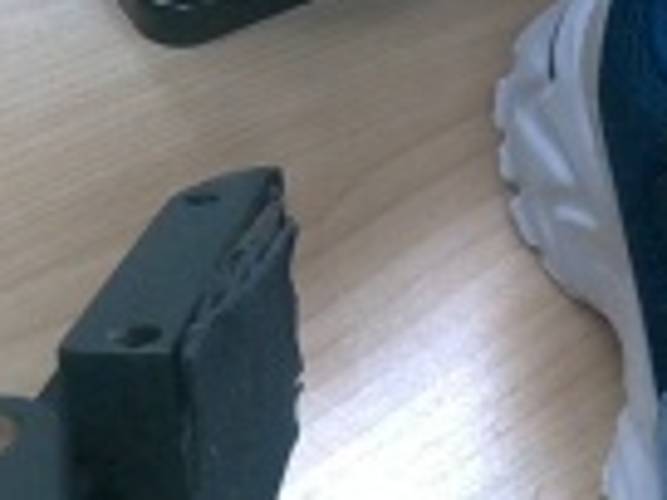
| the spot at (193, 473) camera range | 8.0 cm |
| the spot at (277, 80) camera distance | 27.0 cm |
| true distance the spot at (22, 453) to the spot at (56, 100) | 20.1 cm |
